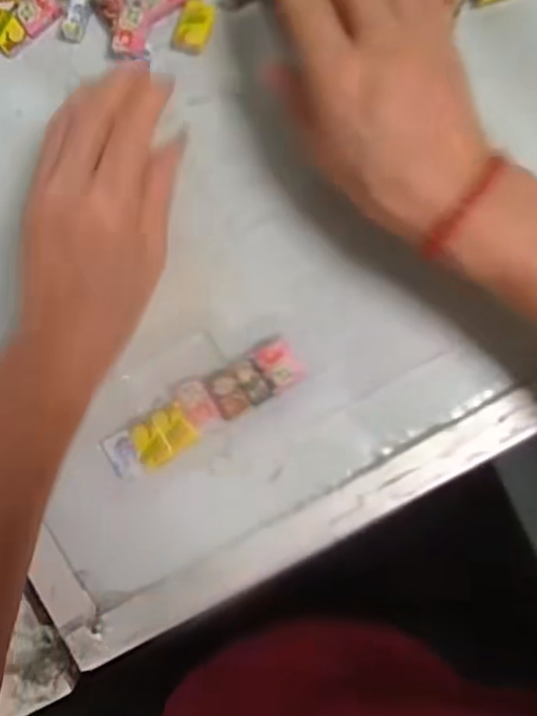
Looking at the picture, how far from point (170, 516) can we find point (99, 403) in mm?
75

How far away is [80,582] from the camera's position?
37.4cm

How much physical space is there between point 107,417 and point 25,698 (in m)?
0.18

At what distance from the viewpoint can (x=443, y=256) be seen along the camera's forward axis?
0.28 metres

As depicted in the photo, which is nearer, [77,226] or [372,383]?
[77,226]

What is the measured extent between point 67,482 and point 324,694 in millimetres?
179

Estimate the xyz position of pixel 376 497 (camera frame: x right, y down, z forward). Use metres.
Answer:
(0.056, 0.074, 0.361)

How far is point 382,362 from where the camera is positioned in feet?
1.18

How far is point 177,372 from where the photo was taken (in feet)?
1.20

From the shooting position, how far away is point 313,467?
364 millimetres

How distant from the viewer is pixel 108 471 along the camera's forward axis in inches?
14.25

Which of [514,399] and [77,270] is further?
[514,399]

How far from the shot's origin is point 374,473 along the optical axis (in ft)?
1.19

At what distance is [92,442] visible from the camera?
362 mm

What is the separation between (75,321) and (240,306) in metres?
0.12

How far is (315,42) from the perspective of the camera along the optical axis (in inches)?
10.81

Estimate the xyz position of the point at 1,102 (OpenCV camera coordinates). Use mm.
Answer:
(-159, -152, 358)

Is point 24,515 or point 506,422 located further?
point 506,422

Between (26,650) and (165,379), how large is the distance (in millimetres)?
183

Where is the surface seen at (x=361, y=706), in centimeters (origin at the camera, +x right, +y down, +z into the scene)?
(4.4, 17.4, 34.1)

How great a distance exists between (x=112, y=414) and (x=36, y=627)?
0.451ft
